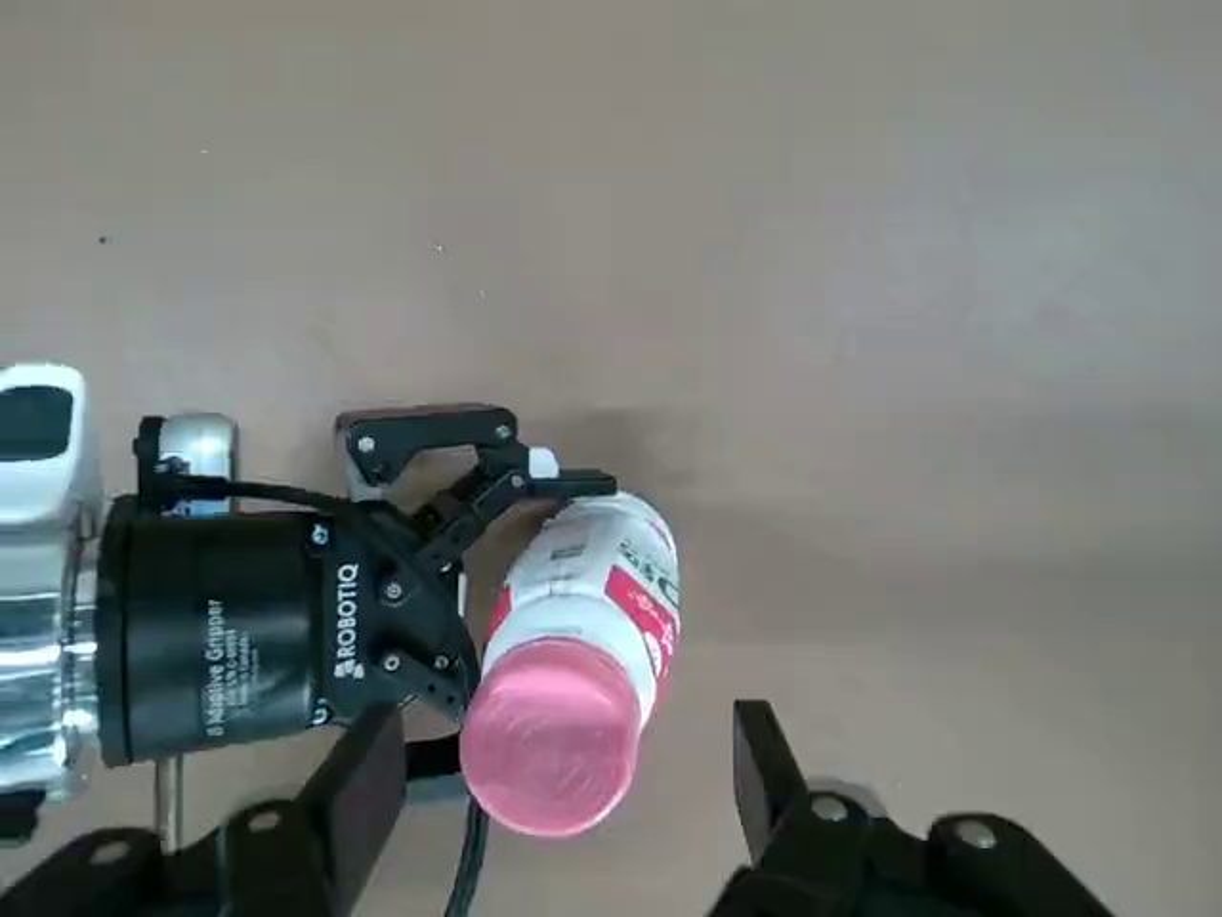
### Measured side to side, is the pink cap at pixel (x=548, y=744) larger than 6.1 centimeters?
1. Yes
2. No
2. No

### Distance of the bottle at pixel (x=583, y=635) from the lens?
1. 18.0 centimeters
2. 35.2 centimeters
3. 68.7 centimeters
1. 18.0 centimeters

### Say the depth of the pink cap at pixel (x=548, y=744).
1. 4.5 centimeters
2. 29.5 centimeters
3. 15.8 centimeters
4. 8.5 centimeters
3. 15.8 centimeters

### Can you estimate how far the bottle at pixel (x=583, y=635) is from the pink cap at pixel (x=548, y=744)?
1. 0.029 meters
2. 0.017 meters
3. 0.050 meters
1. 0.029 meters

